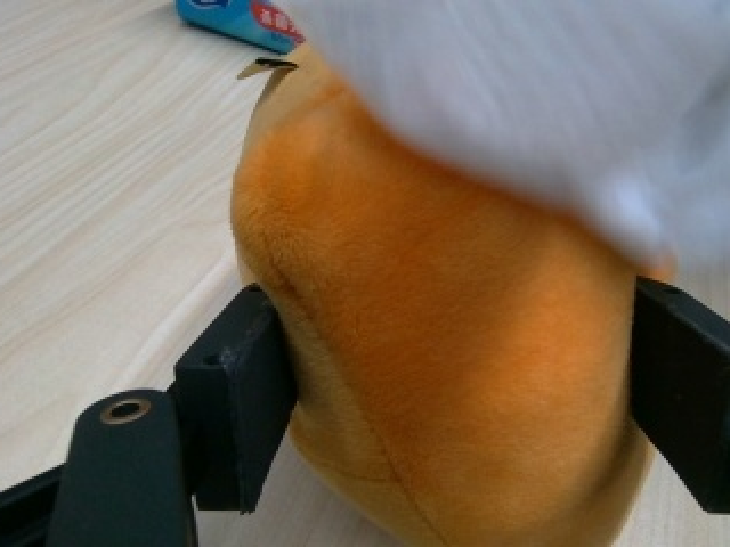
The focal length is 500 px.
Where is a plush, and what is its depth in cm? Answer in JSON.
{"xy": [448, 290], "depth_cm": 7.2}
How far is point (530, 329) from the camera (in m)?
0.073
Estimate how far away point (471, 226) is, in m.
0.071
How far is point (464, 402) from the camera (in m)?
0.074
